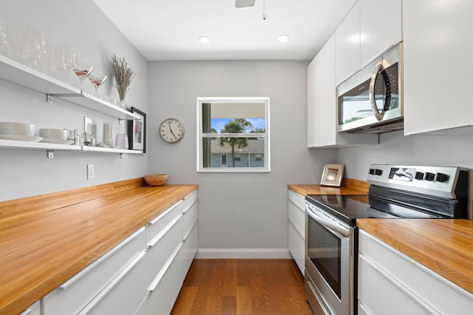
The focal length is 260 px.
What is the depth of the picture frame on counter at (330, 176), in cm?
301.6
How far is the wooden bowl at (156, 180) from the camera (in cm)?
295.3
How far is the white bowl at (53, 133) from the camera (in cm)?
135.9
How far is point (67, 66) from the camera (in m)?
1.500
